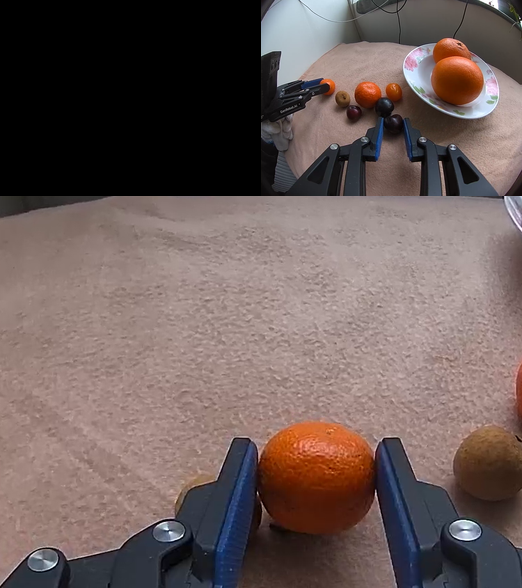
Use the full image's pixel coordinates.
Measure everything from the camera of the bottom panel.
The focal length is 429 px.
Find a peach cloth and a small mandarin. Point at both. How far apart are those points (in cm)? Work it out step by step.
Peach cloth: pixel (186, 324), depth ≈ 18.7 cm
Small mandarin: pixel (316, 478), depth ≈ 10.8 cm
Offset in the image plane ≈ 7.3 cm
Depth offset = 18.7 − 10.8 = 7.9 cm
Straight-line distance = √(offset in the image plane² + depth offset²) = √(7.3² + 7.9²) = 10.8 cm
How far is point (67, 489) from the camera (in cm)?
12.5
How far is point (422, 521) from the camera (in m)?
0.081
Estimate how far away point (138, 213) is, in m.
0.248
